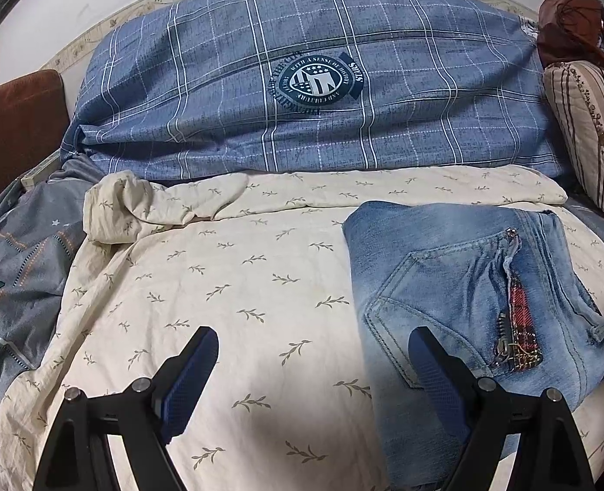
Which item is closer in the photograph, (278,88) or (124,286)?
(124,286)

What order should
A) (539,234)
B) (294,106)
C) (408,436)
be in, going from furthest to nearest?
(294,106) → (539,234) → (408,436)

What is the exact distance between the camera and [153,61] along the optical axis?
14.01 inches

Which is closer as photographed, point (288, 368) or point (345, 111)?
point (288, 368)

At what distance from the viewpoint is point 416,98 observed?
1.168ft

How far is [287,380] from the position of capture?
16.8cm

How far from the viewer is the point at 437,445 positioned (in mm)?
99

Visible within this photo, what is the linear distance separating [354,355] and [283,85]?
403 millimetres

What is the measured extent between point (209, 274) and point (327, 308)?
13.4 centimetres

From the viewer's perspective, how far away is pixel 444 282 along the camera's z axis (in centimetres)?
16.6

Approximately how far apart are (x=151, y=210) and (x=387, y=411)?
1.286ft

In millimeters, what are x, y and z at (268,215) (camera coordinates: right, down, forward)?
(-44, -40, 350)

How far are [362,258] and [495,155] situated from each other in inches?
15.44

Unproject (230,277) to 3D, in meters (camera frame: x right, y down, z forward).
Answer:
(-0.072, 0.032, 0.261)

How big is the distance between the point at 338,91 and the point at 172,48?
0.331 meters

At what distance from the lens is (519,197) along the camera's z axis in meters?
0.295

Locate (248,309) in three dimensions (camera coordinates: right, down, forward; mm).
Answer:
(-47, 55, 223)

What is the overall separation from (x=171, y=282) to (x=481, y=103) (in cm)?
58.6

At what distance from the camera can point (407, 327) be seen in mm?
156

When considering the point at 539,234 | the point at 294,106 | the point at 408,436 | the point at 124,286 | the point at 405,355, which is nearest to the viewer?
the point at 408,436

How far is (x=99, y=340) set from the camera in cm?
20.4

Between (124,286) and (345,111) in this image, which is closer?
(124,286)

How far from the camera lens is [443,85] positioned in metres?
0.348
